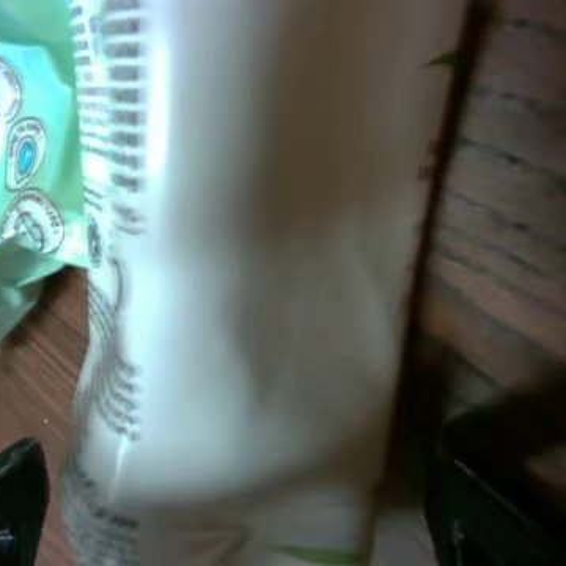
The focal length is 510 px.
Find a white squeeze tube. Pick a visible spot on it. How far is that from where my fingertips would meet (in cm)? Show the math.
Where the fingertips would meet: at (234, 468), depth ≈ 9.5 cm
White squeeze tube: at (263, 102), depth ≈ 6.0 cm
Forward = object depth - fingertip depth = 6.0 - 9.5 = -3.5 cm
Right of the fingertips ≈ 0.3 cm
Down from the fingertips ≈ -5.6 cm
Distance = √(forward² + right² + down²) = √((-3.5)² + 0.3² + (-5.6)²) = 6.6 cm
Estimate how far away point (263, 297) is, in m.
0.07
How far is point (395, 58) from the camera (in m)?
0.07
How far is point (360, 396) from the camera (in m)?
0.08
